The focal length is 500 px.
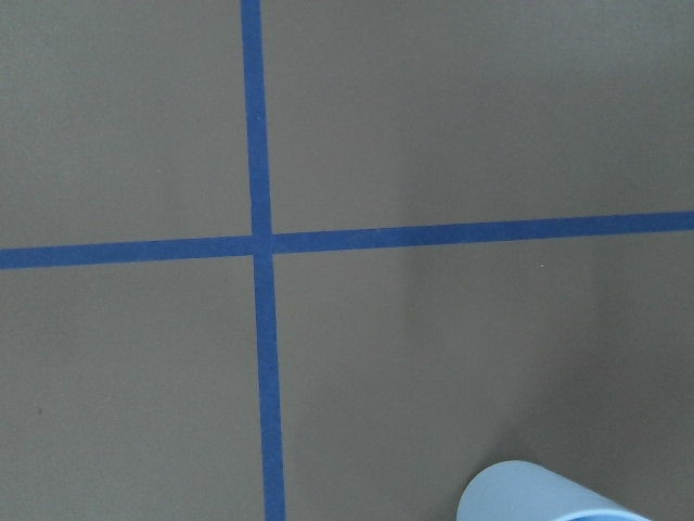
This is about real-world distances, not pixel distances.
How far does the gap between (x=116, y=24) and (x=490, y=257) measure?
0.22 metres

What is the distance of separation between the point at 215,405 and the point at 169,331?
43mm

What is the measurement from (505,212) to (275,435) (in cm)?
16.2

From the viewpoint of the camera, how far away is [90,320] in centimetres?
24.8

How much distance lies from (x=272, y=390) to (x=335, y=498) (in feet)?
0.20

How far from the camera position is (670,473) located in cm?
25.7

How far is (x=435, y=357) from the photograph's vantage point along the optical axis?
0.25 metres

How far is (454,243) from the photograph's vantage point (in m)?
0.26

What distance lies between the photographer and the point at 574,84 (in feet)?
0.86

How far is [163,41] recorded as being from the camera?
0.838ft

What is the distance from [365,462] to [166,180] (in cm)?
17.3

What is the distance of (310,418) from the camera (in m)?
0.25

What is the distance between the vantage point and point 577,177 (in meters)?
0.26

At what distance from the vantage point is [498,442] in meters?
0.25

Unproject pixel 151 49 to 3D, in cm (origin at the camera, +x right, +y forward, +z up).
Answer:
(-9.9, 25.5, 10.8)

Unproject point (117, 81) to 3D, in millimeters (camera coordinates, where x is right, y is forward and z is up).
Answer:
(-116, 254, 91)

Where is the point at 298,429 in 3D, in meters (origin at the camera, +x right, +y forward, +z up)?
(-0.024, 0.250, -0.083)

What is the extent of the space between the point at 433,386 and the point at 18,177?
232 millimetres
